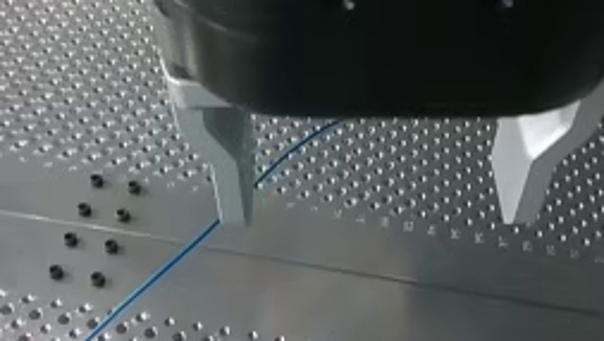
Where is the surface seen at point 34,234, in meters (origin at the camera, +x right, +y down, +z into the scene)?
(-0.201, 0.049, 0.553)

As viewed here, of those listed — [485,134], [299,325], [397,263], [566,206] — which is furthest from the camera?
[485,134]

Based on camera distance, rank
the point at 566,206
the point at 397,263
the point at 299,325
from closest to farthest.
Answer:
1. the point at 299,325
2. the point at 397,263
3. the point at 566,206

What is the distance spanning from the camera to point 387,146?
25.83 inches

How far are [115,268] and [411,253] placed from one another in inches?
9.02

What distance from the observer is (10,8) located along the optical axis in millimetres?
726

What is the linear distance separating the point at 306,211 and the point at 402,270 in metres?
0.09

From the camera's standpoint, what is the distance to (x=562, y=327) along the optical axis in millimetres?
547

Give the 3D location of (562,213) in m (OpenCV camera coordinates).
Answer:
(0.226, 0.037, 0.625)

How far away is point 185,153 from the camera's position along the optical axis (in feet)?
2.05

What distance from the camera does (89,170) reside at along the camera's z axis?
1.968 feet

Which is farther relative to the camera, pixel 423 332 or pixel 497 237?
pixel 497 237

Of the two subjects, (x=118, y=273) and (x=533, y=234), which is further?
(x=533, y=234)

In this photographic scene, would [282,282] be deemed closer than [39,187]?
Yes

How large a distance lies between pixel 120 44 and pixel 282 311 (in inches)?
12.97

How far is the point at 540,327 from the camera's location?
0.55m

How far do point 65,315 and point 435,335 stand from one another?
0.27m

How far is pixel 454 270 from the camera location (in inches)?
22.53

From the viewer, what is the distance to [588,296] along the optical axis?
22.41 inches

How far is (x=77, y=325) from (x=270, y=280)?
140mm

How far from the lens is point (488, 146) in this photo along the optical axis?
2.193 feet

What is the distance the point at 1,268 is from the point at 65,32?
0.894 ft

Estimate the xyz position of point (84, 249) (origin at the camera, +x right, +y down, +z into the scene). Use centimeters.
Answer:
(-16.3, 5.9, 54.9)
